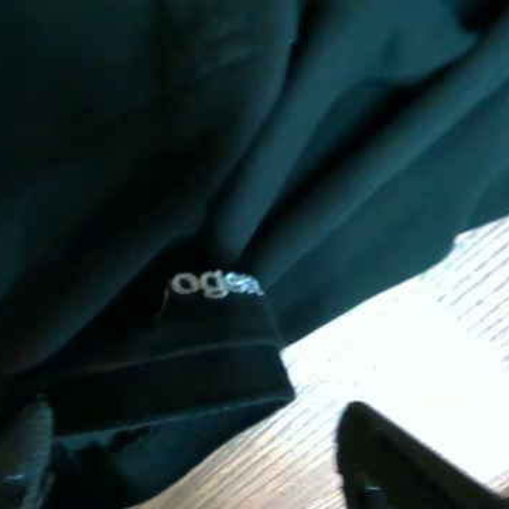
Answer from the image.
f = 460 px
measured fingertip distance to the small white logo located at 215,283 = 38 mm.
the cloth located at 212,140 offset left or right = Right by 5 mm.
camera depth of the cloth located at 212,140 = 109 mm.
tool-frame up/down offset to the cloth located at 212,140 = Up by 49 mm.
